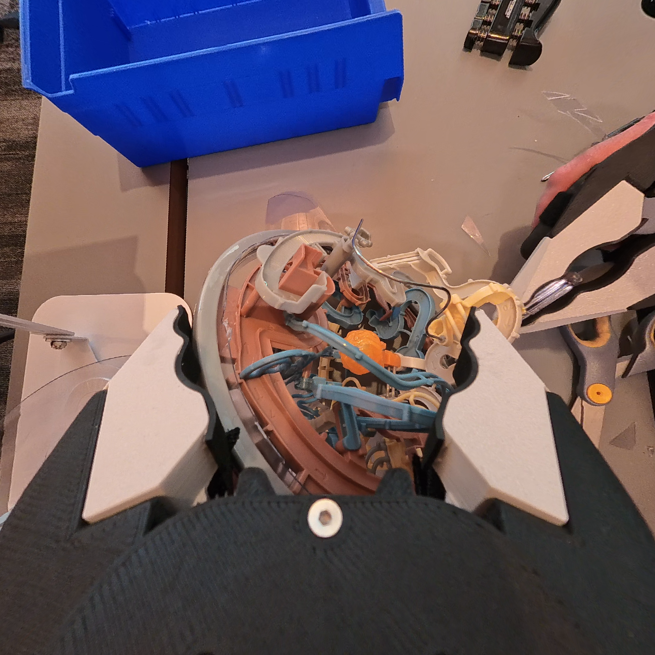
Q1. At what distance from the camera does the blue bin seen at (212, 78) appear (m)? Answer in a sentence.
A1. The depth of the blue bin seen at (212, 78) is 0.217 meters.

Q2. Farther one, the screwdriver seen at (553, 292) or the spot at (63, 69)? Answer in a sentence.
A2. Between the screwdriver seen at (553, 292) and the spot at (63, 69), the one lying at greater depth is the spot at (63, 69).

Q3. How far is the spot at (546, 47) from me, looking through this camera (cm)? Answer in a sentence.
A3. The camera is separated from the spot at (546, 47) by 29.7 centimeters.

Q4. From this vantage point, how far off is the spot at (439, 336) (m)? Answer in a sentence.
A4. The spot at (439, 336) is at a depth of 0.152 meters.

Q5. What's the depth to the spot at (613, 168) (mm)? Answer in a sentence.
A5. The distance between the lens and the spot at (613, 168) is 152 millimeters.

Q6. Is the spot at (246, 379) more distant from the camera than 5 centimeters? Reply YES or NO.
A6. YES

